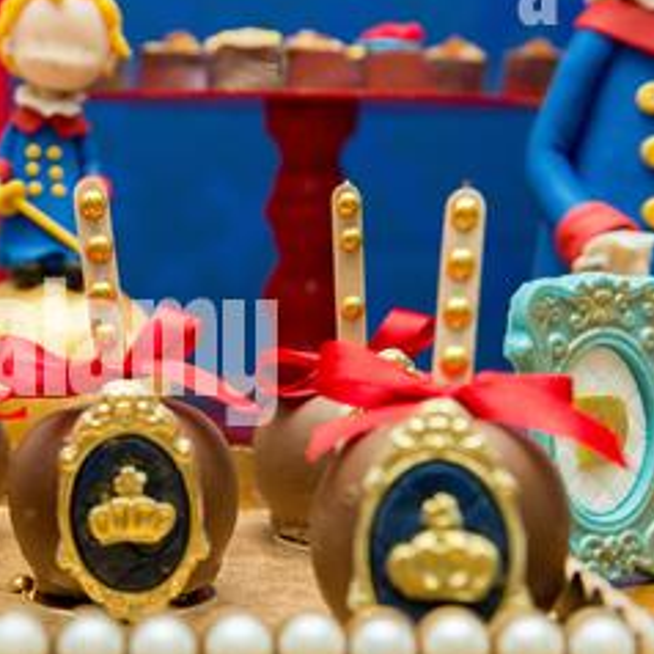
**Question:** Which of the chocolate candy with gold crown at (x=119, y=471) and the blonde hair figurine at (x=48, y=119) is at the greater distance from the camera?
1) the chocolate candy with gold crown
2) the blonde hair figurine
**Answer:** 2

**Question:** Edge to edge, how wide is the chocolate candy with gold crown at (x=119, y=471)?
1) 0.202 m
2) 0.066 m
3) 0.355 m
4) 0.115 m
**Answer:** 2

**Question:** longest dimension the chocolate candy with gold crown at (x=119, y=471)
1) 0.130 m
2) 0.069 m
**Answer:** 1

